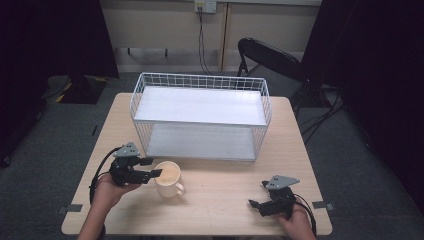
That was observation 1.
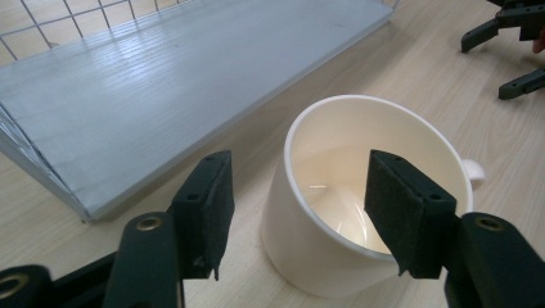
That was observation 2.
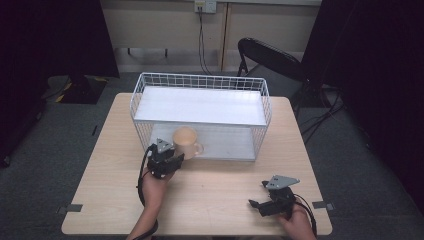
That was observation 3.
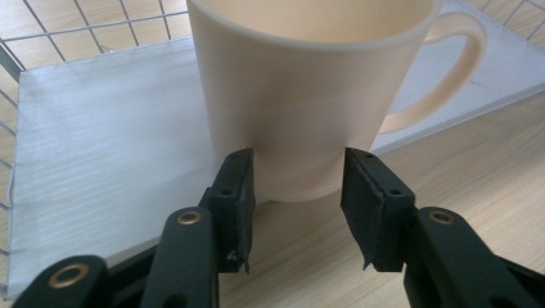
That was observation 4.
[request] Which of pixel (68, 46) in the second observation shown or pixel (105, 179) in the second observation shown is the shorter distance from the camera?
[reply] pixel (105, 179) in the second observation shown
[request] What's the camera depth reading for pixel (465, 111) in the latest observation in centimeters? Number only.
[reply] 19.3
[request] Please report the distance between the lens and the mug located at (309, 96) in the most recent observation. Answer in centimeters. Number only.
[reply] 9.7
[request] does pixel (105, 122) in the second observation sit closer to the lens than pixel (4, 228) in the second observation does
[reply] Nope
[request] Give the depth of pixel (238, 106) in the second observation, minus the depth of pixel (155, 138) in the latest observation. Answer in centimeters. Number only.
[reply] 6.3
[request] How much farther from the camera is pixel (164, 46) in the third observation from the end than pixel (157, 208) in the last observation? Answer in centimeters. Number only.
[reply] 11.3
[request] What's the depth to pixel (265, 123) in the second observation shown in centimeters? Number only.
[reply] 23.9
